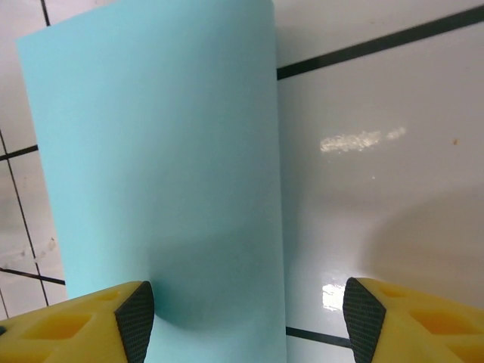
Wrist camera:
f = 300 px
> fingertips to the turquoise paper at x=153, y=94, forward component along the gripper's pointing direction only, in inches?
0.9 in
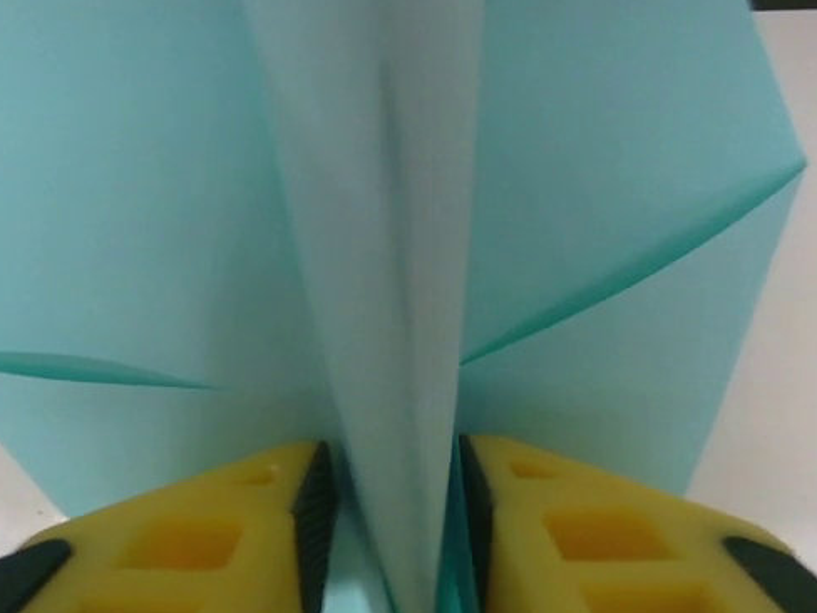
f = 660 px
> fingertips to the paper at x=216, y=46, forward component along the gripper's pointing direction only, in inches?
0.7 in
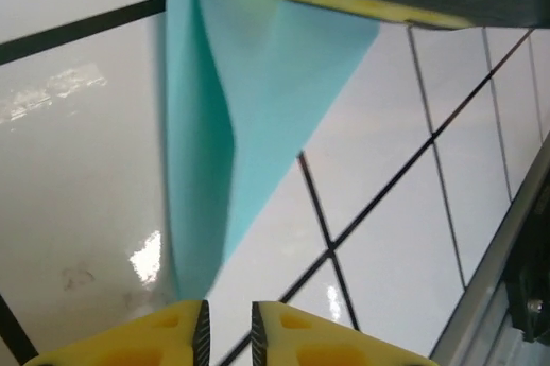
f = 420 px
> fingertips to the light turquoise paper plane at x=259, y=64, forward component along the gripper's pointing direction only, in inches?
2.5 in
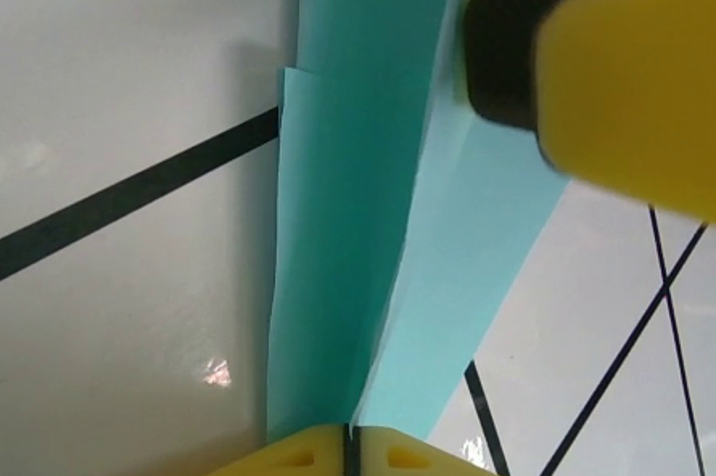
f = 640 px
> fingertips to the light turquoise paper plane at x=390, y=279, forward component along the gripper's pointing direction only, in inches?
0.8 in
